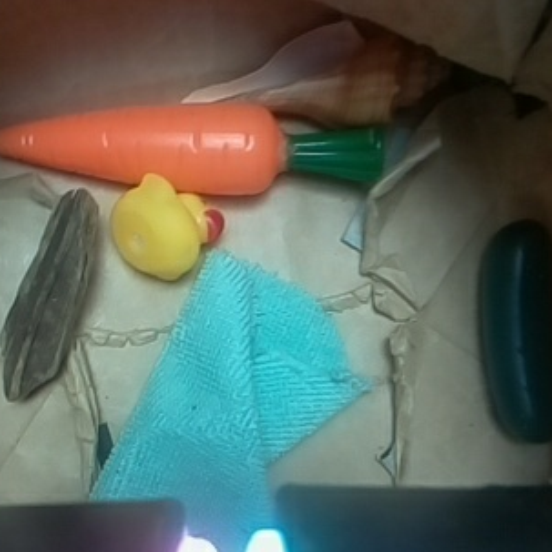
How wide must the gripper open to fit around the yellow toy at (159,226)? Approx. 3.0 cm
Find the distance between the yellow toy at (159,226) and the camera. Approx. 18.1 cm
